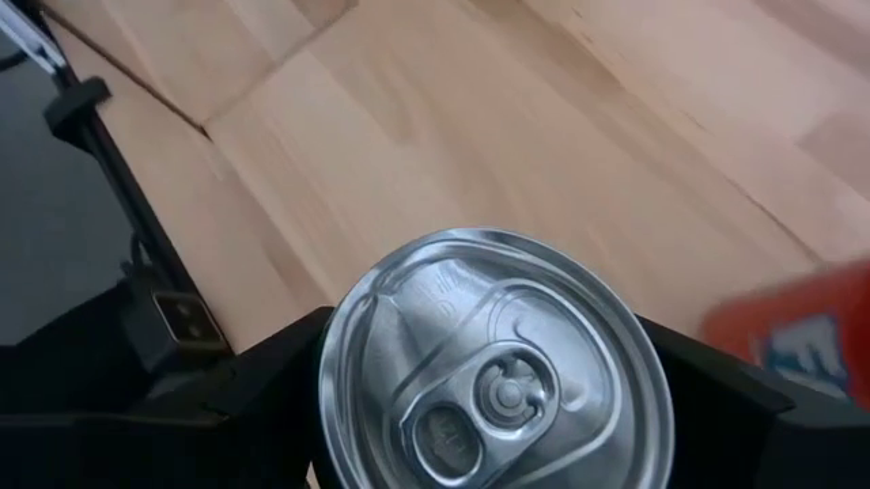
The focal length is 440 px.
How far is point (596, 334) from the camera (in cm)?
7.1
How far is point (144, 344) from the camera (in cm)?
26.4
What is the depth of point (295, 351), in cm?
8.0
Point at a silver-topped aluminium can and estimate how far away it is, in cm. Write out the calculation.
Location: (494, 386)
Opposite edges: (321, 358), (657, 358)
Size in the image = 657 − 321 = 336 px
True size ≈ 5.4 cm
Distance = focal length × true size / size in the image = 440 × 5.4 / 336 = 7.1 cm
